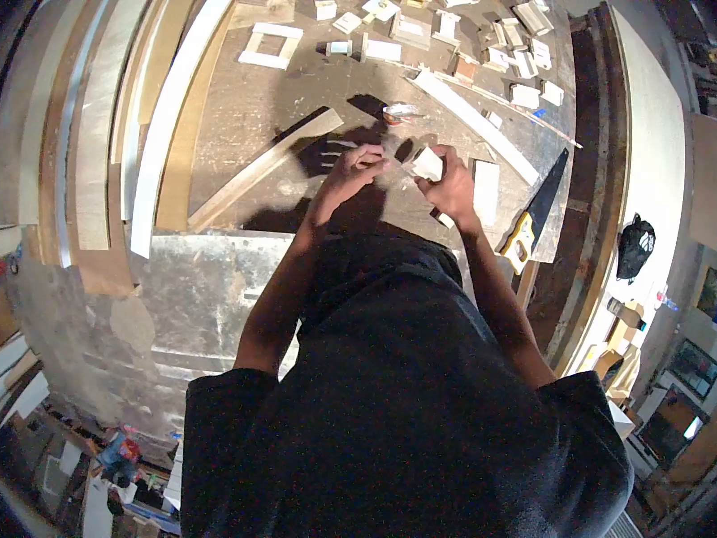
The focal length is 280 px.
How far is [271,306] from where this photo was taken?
35.8cm

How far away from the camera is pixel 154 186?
0.447m

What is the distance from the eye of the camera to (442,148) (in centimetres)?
46.2

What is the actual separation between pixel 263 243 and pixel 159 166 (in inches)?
33.82

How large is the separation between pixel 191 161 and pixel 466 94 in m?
0.633

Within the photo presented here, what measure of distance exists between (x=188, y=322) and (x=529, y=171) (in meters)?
1.662

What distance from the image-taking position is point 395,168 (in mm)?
562

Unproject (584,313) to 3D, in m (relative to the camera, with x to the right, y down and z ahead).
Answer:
(1.004, 0.201, 0.919)

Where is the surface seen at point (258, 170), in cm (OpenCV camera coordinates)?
(-20.2, -19.8, 51.3)

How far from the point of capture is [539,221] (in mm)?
639

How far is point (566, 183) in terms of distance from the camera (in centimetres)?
61.3

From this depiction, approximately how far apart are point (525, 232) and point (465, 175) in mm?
318

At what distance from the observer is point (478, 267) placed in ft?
1.350

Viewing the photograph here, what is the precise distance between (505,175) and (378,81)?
1.254 ft

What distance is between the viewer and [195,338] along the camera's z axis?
52.85 inches

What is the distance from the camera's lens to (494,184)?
58.7 cm

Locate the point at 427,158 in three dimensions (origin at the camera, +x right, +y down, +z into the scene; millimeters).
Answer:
(123, -196, 456)

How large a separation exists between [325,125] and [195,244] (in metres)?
0.981
